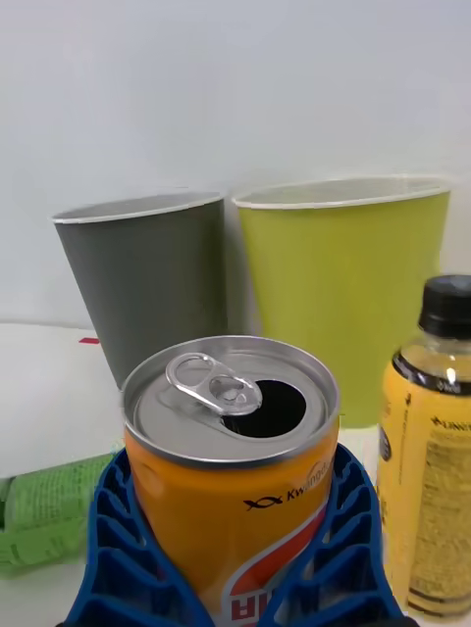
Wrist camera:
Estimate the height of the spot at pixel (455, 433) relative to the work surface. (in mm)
148 mm.

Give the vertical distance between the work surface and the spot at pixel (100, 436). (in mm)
0 mm.

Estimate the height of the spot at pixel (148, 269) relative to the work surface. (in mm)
173 mm.

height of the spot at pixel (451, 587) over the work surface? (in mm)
38 mm.

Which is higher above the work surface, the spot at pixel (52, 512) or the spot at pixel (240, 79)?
The spot at pixel (240, 79).

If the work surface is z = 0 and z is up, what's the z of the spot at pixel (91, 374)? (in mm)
0 mm.

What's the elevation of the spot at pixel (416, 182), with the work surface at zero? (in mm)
223 mm.

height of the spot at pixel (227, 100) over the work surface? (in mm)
329 mm.

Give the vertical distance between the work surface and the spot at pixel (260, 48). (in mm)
374 mm.

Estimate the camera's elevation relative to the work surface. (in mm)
276 mm.

